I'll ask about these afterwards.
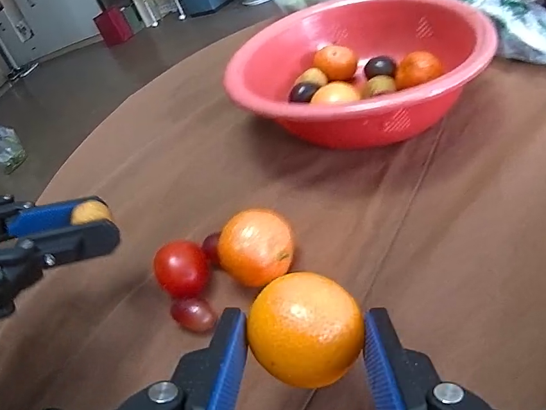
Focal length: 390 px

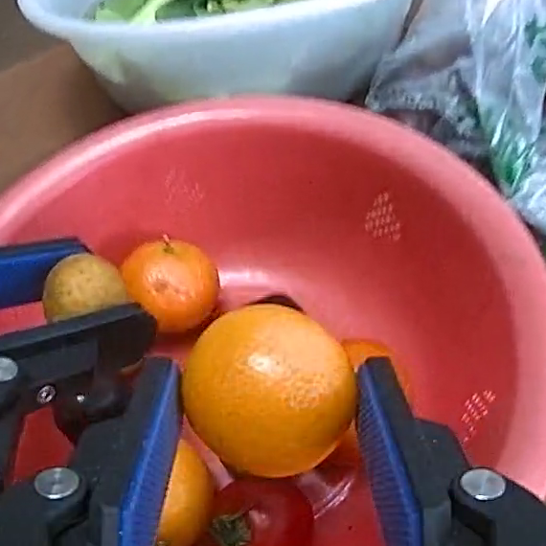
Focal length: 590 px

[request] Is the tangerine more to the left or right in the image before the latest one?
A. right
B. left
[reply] A
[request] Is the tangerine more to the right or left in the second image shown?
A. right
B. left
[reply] B
